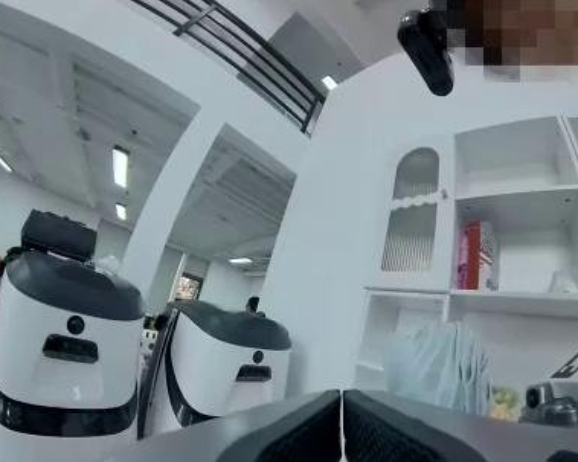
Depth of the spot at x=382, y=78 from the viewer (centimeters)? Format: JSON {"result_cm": 190}
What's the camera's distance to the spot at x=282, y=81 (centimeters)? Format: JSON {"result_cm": 244}
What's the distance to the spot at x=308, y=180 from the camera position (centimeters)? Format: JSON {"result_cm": 195}
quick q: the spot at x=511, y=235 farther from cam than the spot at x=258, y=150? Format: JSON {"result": false}
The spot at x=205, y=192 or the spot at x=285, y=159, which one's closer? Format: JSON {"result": "spot at x=285, y=159"}
